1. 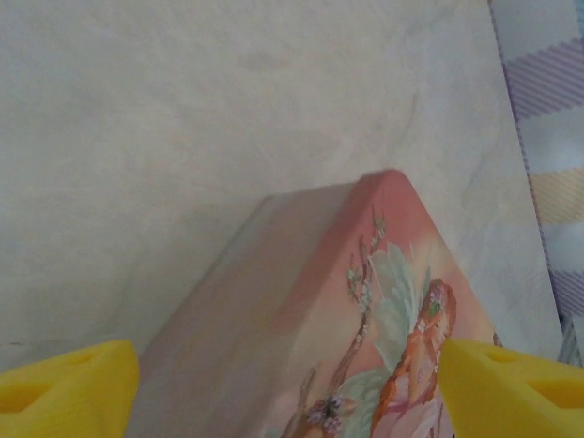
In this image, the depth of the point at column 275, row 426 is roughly 11 cm.
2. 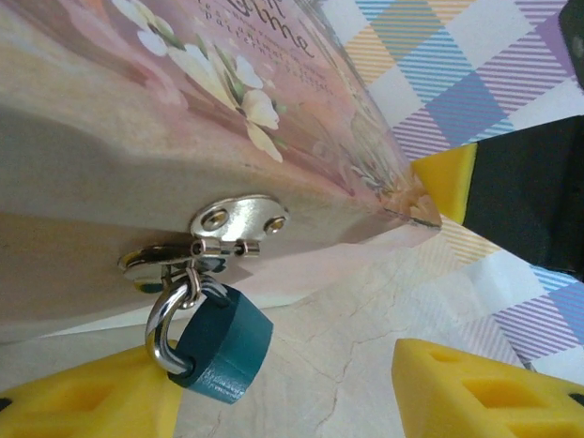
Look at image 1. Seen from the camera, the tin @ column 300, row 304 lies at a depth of 12 cm.
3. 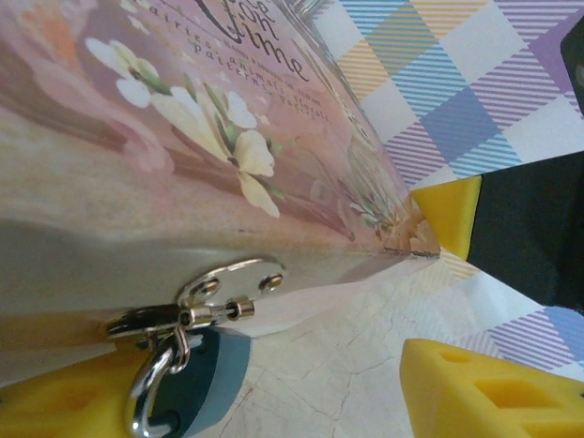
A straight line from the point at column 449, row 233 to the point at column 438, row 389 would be 9 cm long.
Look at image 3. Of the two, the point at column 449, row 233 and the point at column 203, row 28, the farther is the point at column 449, row 233.
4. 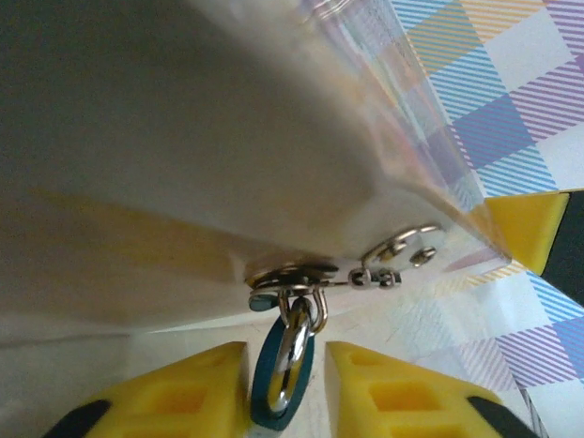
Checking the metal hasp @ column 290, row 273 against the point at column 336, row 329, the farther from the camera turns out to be the point at column 336, row 329.
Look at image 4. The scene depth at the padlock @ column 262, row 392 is 8 cm.
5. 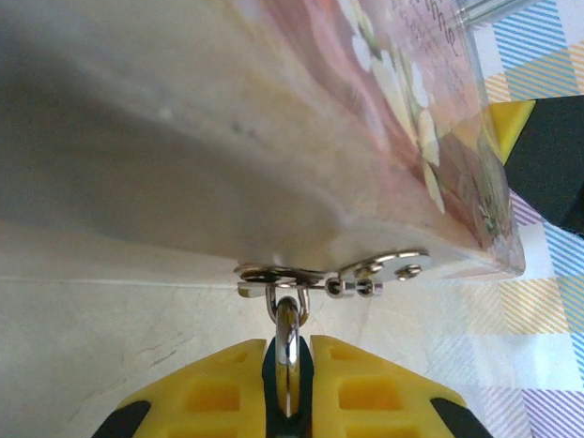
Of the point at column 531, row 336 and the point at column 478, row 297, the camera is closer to the point at column 478, row 297.
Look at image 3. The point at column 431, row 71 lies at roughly 60 cm from the camera.
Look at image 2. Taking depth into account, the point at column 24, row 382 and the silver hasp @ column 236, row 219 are 7 cm apart.
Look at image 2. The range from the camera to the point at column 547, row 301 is 57 cm.
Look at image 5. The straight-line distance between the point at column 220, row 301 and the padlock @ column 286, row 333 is 6 cm.
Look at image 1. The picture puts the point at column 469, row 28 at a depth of 43 cm.
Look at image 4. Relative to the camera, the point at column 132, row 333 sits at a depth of 10 cm.
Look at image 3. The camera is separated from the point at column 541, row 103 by 54 cm.
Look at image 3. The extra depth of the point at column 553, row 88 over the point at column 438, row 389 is 46 cm.
